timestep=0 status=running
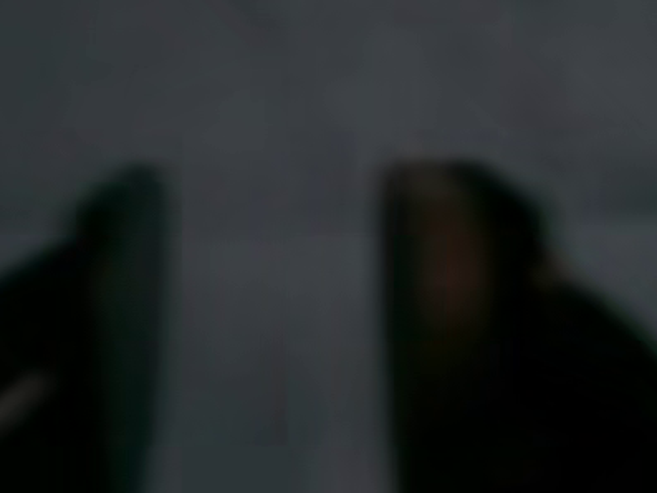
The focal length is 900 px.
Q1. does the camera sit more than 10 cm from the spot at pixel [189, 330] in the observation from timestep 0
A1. yes

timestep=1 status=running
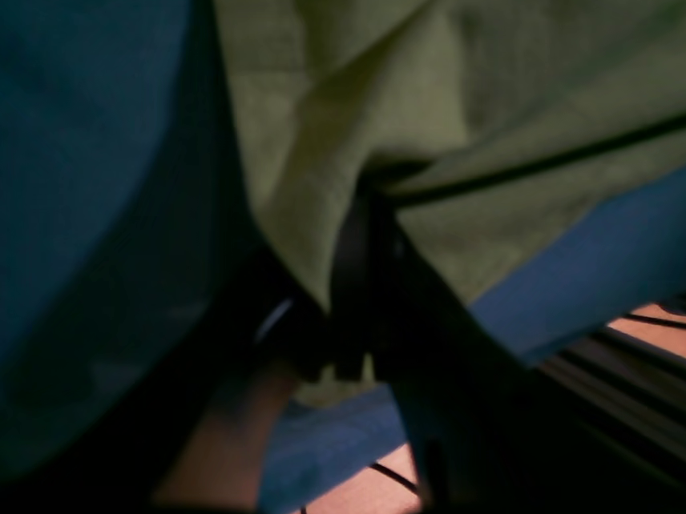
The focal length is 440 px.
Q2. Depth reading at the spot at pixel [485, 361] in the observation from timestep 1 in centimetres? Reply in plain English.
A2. Approximately 6.4 cm.

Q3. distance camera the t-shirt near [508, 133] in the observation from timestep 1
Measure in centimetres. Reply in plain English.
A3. About 12.9 cm.

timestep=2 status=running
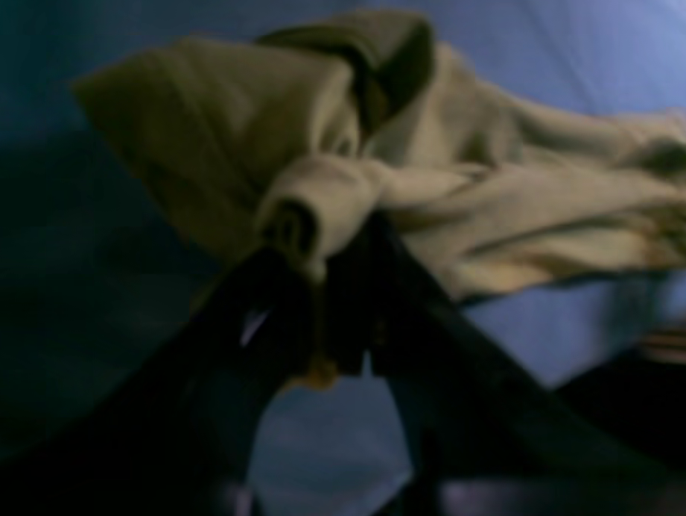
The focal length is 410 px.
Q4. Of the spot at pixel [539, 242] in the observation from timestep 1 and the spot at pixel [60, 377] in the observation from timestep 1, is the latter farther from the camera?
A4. no

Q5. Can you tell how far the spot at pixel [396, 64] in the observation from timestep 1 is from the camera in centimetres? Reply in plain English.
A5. The camera is 11.2 cm from the spot at pixel [396, 64] in the observation from timestep 1.

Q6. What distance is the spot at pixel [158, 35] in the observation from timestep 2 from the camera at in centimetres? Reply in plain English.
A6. Depth: 15.9 cm.

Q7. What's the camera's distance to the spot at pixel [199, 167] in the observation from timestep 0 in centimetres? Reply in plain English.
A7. It's 15.5 cm away.

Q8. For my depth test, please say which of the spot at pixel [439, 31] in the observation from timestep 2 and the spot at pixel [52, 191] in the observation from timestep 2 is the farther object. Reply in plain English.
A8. The spot at pixel [439, 31] in the observation from timestep 2 lies farther out.

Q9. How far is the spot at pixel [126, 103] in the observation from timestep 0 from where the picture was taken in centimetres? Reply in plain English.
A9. The camera is 15.5 cm from the spot at pixel [126, 103] in the observation from timestep 0.

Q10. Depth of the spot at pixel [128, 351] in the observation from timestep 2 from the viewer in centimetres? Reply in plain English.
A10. 15.1 cm, roughly.

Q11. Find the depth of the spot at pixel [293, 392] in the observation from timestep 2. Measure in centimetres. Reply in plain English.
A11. The camera is 18.9 cm from the spot at pixel [293, 392] in the observation from timestep 2.

